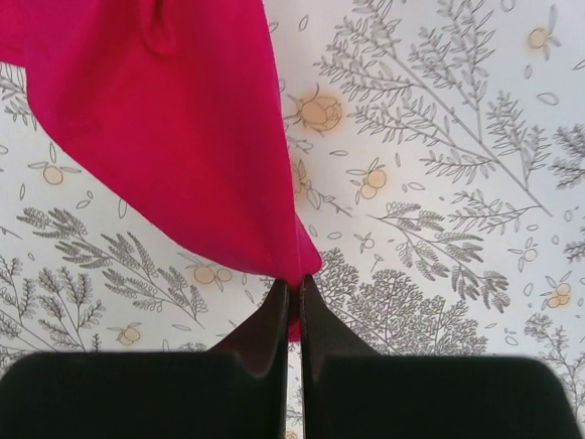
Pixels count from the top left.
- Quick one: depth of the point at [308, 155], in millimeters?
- 198 mm from the camera.
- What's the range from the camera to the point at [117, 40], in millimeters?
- Around 174 mm.
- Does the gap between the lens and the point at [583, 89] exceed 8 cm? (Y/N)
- Y
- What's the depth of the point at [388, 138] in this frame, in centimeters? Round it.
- About 20 cm.
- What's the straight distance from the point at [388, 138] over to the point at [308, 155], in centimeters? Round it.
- Straight line: 4 cm.
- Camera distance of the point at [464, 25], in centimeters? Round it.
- Approximately 18 cm.
